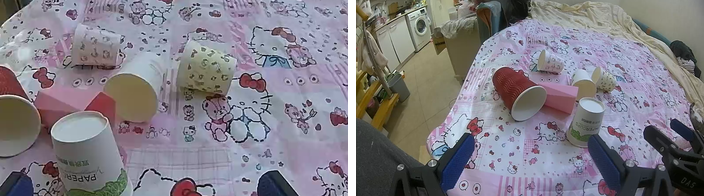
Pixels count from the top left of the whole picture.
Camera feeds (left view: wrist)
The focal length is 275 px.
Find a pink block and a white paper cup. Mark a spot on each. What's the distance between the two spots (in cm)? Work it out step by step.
Pink block: pixel (67, 105), depth ≈ 30.3 cm
White paper cup: pixel (91, 163), depth ≈ 22.2 cm
Offset across the image ≈ 6.3 cm
Depth offset = 30.3 - 22.2 = 8.1 cm
Distance = √(offset across the image² + depth offset²) = √(6.3² + 8.1²) = 10.3 cm
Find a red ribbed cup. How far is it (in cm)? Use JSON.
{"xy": [2, 109], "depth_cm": 29.1}
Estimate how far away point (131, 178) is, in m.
0.289
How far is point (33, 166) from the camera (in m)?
0.307
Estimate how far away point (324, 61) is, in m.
0.392
